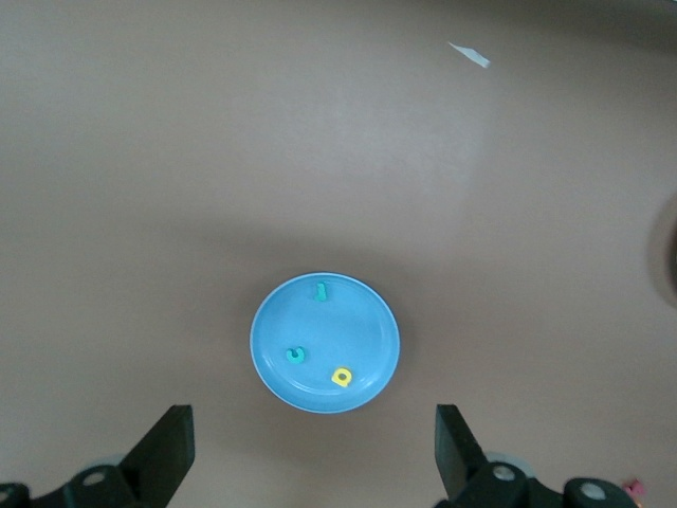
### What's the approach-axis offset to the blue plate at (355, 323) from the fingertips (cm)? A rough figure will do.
39

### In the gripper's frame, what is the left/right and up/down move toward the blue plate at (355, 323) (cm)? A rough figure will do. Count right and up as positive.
(3, -6)

